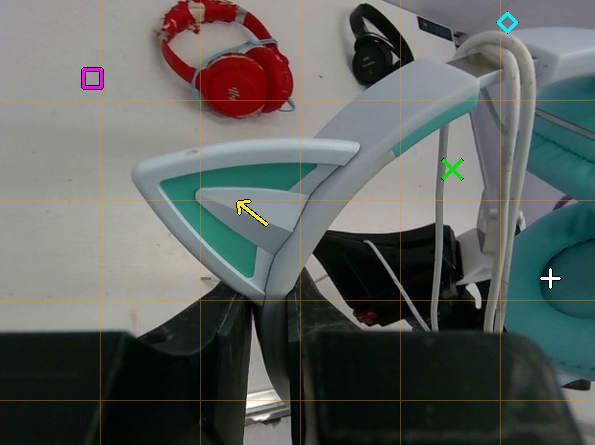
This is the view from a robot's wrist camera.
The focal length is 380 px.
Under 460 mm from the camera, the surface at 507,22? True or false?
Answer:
False
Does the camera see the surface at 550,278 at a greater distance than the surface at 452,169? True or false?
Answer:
False
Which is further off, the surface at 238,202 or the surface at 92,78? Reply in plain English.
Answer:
The surface at 92,78 is further away.
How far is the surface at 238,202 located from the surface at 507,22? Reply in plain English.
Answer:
Roughly 990 mm in a straight line.
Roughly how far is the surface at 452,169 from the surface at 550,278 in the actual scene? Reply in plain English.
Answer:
It comes to 633 mm.
